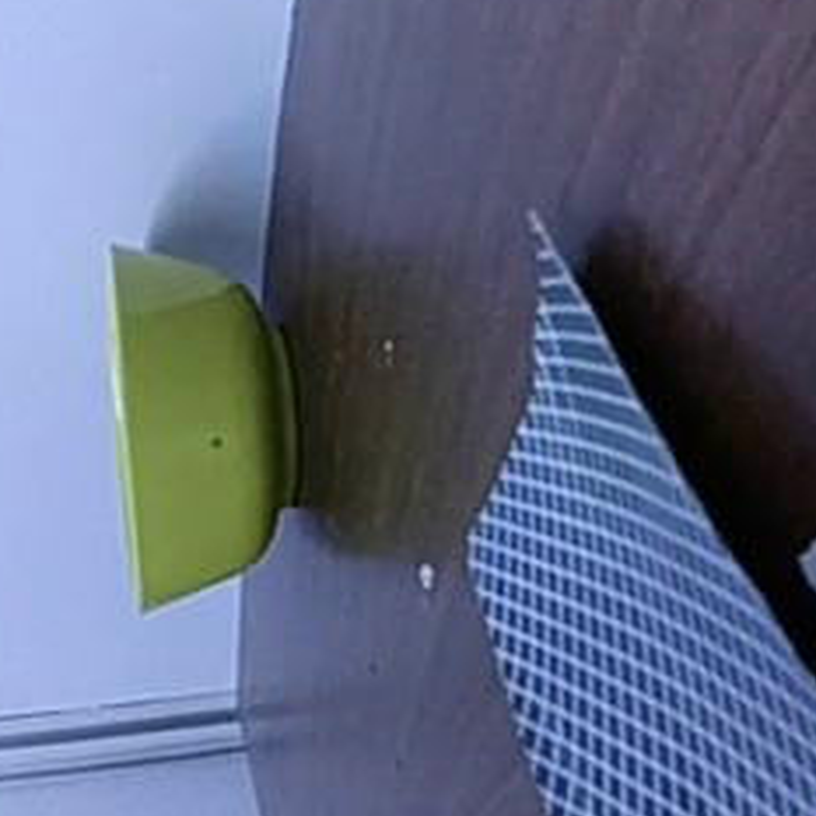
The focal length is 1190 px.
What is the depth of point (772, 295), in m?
0.113
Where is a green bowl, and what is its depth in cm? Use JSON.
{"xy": [201, 376], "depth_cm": 31.2}
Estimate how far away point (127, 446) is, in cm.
29.7
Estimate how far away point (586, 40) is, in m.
0.146
